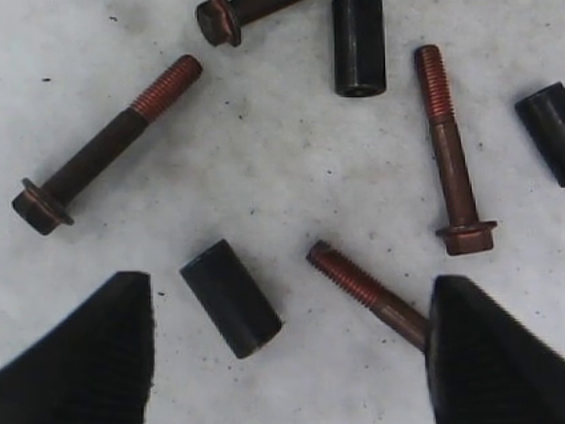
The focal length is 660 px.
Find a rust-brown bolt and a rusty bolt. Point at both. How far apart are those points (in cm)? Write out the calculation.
Rust-brown bolt: pixel (465, 235), depth ≈ 21.5 cm
Rusty bolt: pixel (409, 324), depth ≈ 21.2 cm
Difference across the image ≈ 3.4 cm
Depth difference = 21.5 - 21.2 = 0.3 cm
Distance = sqrt(difference across the image^2 + depth difference^2) = sqrt(3.4^2 + 0.3^2) = 3.4 cm
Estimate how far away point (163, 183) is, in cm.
21.9
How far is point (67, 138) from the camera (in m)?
0.218
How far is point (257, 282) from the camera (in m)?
0.217
